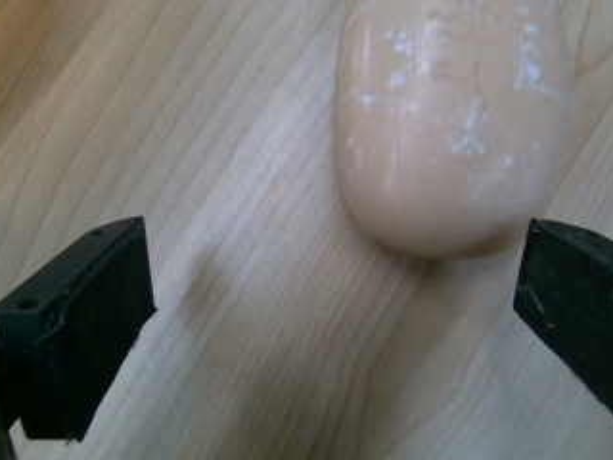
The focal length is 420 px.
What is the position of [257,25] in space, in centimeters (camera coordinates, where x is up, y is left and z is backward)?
(6.4, 1.5, -12.9)

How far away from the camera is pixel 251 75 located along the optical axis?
0.13 meters

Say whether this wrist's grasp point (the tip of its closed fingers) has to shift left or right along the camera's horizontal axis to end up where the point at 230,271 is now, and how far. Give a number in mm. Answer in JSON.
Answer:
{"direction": "left", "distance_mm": 27}

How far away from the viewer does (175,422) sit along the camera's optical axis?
109 millimetres

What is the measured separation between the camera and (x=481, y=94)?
0.315ft

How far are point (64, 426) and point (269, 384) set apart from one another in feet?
0.18

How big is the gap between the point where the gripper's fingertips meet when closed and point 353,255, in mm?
8

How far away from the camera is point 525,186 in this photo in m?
0.10

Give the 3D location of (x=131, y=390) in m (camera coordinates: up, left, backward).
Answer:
(-0.043, 0.048, -0.111)

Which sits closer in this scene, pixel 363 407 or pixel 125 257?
pixel 125 257

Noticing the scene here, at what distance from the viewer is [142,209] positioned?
119 millimetres

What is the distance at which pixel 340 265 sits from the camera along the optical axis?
11.5cm

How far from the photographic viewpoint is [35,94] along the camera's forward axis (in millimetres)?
125

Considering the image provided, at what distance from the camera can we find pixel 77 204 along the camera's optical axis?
119 millimetres

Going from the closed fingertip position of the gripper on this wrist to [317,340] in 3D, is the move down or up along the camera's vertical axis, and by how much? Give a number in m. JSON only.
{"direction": "down", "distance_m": 0.022}

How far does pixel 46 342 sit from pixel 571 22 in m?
0.16

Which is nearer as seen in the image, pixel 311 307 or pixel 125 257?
pixel 125 257

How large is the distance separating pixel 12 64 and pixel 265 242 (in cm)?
9.9

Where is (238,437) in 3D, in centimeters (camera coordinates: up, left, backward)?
(-5.5, 1.8, -10.9)

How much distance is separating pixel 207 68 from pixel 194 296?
2.72 inches

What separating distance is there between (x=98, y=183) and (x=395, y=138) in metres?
0.09

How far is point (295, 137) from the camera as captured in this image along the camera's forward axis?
0.12 metres

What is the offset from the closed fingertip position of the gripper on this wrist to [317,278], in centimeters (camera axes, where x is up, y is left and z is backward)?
(-0.6, 0.3, -0.1)

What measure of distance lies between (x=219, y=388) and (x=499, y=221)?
82mm
